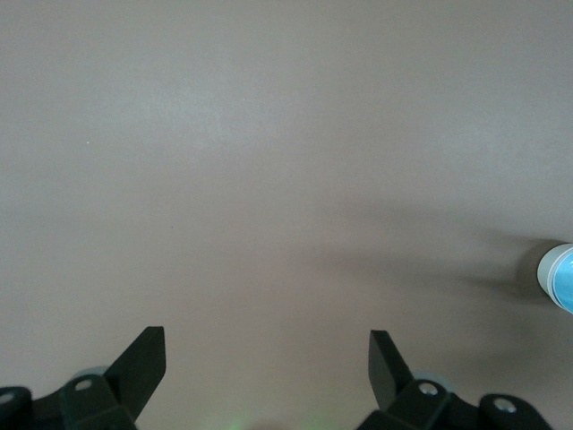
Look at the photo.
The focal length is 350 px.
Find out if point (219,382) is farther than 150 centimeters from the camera No.
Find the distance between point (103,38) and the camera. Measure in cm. 57 centimeters.
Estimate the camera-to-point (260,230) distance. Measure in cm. 62 centimeters.
